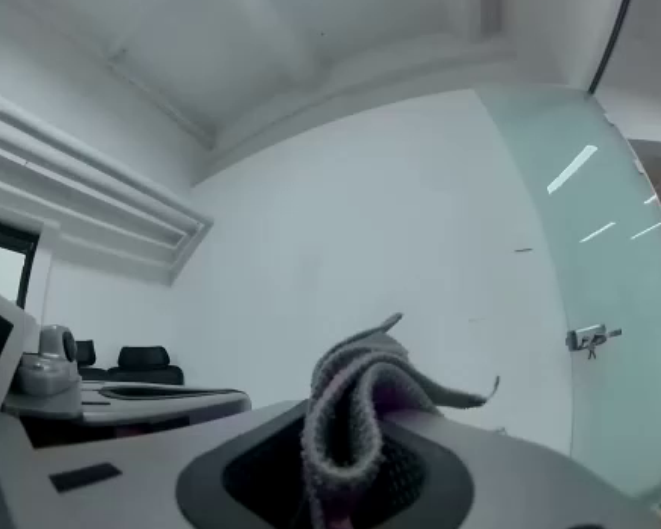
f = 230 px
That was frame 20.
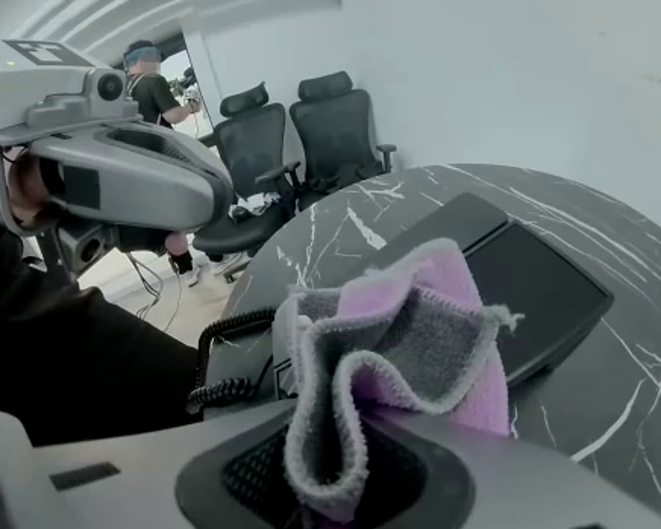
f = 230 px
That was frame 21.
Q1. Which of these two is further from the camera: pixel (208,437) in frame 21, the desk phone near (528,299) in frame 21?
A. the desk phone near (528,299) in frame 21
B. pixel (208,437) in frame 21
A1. A

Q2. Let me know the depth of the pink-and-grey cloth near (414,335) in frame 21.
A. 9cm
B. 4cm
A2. A

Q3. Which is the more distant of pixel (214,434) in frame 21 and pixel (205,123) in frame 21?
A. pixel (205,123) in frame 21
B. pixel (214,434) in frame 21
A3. A

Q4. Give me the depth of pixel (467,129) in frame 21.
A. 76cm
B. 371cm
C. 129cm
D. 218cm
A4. A

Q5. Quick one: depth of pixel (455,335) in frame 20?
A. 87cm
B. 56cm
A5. A

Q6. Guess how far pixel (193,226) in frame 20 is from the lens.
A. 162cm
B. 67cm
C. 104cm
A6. A

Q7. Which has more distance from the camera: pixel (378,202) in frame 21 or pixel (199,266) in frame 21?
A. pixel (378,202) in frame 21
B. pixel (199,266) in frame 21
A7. B

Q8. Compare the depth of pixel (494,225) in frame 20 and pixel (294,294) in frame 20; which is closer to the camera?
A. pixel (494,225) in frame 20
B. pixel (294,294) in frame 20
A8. A

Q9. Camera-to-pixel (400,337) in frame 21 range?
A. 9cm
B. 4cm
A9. A

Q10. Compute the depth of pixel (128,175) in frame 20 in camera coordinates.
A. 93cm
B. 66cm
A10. A

